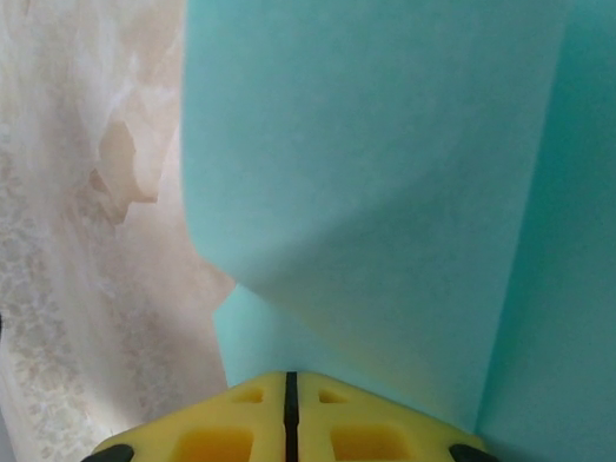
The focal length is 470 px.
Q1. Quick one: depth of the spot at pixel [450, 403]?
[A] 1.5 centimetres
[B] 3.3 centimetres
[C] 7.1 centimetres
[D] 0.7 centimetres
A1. C

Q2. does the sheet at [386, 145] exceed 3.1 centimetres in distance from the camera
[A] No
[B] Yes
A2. B

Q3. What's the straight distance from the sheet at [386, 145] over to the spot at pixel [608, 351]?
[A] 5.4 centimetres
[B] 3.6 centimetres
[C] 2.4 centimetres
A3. B

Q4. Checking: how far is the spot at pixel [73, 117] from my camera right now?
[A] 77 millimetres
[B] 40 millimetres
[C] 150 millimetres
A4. C

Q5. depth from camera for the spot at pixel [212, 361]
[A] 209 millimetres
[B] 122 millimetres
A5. B

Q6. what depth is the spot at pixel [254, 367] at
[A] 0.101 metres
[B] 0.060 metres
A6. A

